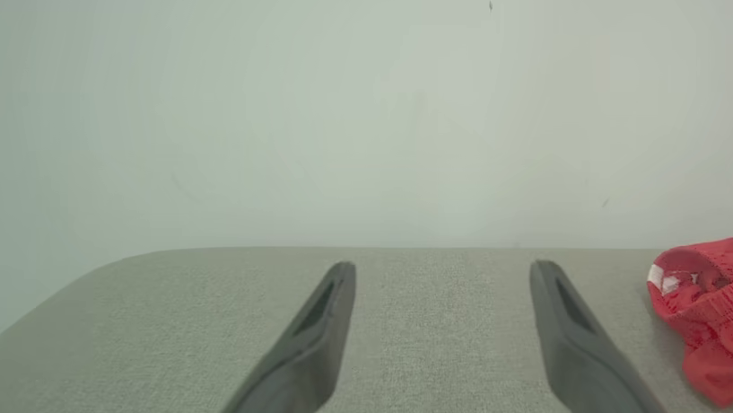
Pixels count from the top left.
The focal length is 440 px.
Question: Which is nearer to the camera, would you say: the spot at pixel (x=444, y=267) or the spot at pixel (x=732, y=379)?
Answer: It looks like the spot at pixel (x=732, y=379) is nearer.

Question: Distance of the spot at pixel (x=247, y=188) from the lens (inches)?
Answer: Depth: 25.1 in.

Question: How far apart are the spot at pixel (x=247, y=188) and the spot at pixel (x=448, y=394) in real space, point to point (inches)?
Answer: It comes to 18.1 in.

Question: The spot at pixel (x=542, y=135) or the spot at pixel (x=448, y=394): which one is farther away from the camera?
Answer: My answer is the spot at pixel (x=542, y=135).

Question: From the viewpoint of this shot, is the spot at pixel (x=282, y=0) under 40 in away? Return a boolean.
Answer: true

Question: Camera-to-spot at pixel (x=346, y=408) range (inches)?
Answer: I'd say 9.9 in.

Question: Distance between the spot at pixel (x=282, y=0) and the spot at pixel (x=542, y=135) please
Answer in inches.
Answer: About 14.2 in.

